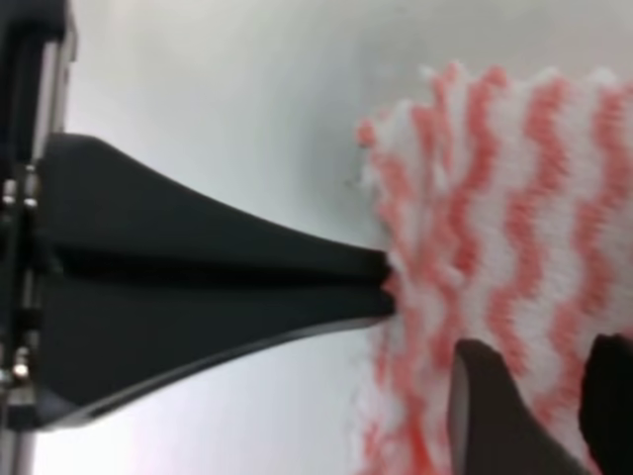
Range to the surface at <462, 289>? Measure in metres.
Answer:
I'd say 0.139m.
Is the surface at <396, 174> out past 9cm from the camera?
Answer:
yes
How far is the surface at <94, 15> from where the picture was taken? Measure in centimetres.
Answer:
I'd say 17.8cm.
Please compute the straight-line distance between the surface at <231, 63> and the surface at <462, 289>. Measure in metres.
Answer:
About 0.085m apart.
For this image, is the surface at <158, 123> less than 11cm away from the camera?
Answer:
no
